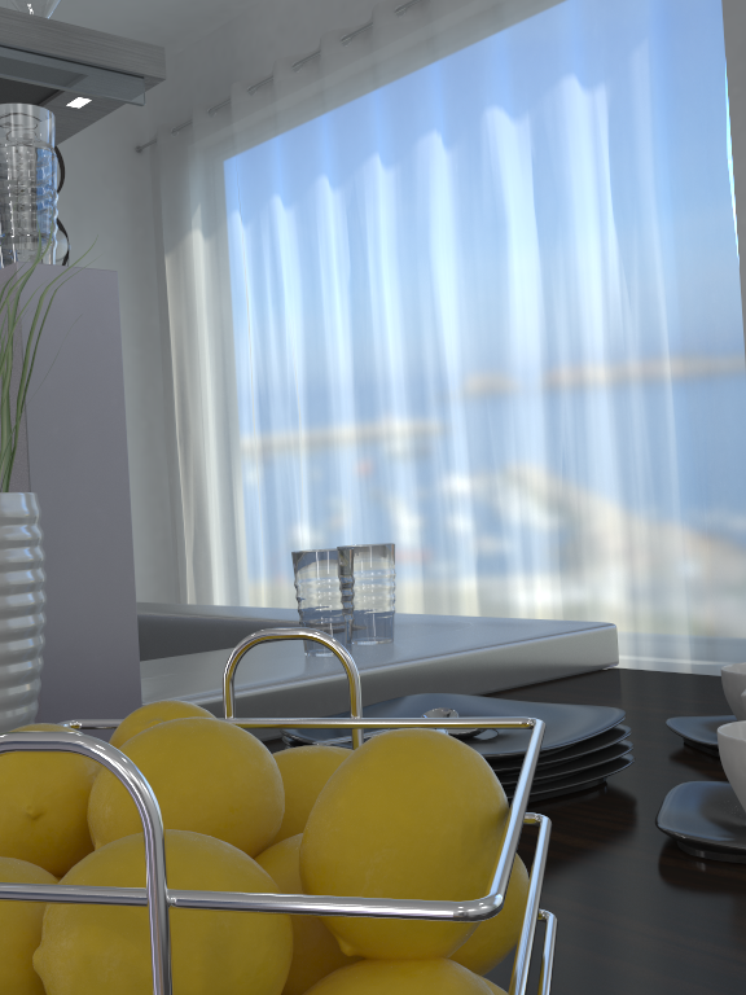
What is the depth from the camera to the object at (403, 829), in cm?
30.3
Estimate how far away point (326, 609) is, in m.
1.275
